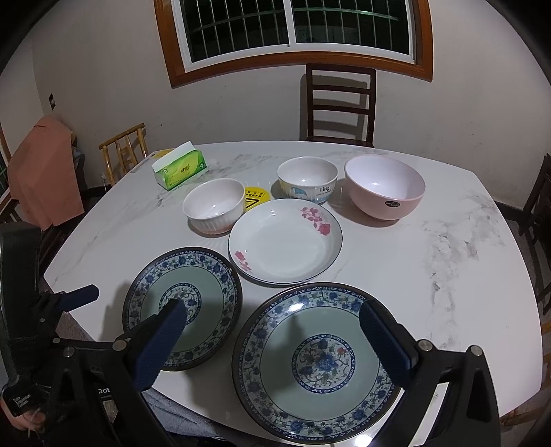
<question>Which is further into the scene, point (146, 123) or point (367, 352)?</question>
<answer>point (146, 123)</answer>
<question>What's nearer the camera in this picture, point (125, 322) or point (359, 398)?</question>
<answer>point (359, 398)</answer>
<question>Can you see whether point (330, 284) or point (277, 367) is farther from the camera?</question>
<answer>point (330, 284)</answer>
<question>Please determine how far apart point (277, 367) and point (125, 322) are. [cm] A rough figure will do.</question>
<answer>23</answer>
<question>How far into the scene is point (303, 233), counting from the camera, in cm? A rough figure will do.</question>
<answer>35</answer>
